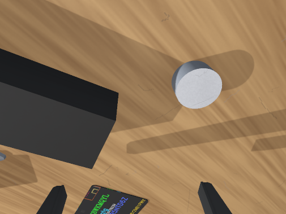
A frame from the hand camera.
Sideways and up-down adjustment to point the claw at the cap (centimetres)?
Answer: 3.3 to the right, then 6.6 up
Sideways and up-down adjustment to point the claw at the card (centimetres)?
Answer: 2.6 to the left, then 7.4 down
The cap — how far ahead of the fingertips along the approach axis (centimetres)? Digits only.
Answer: 1.4
